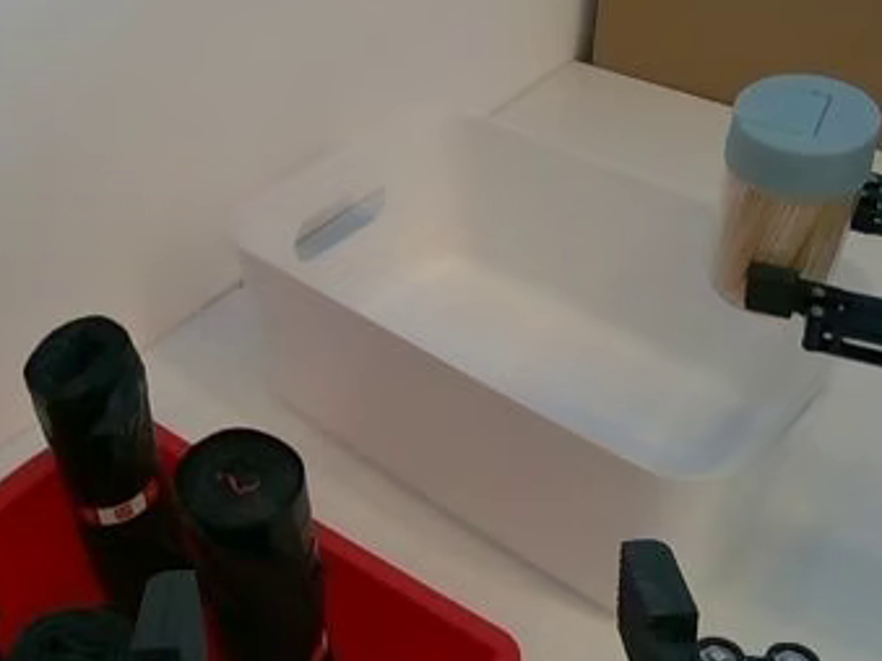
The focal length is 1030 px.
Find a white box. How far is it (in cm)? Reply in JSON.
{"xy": [495, 308], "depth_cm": 67.4}
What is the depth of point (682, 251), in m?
0.585
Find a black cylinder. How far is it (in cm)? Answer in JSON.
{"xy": [245, 508], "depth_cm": 34.1}
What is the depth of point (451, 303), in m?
0.677
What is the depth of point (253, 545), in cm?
33.8
